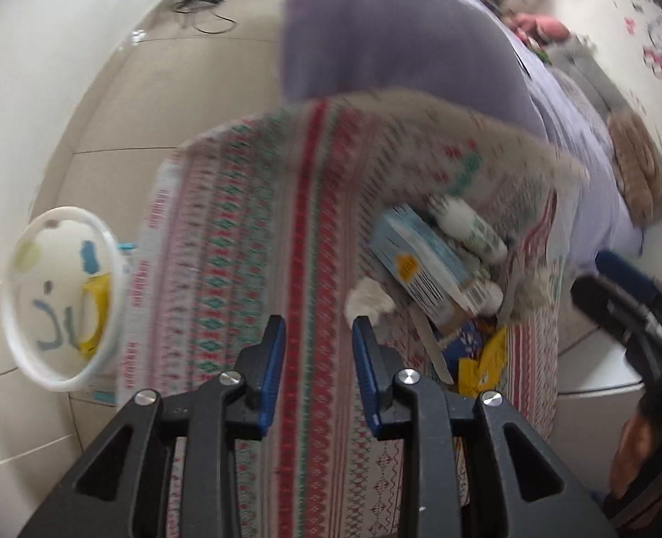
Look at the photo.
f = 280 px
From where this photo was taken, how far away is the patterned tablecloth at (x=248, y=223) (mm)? 249 mm.
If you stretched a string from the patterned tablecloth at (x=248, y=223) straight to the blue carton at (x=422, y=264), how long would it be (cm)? 16.9 cm.
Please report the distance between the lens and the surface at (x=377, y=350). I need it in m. 0.093 m.
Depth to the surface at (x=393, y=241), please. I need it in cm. 27.5 cm.
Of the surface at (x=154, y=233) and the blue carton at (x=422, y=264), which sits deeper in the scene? The blue carton at (x=422, y=264).
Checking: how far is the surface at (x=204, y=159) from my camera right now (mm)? 237 mm.
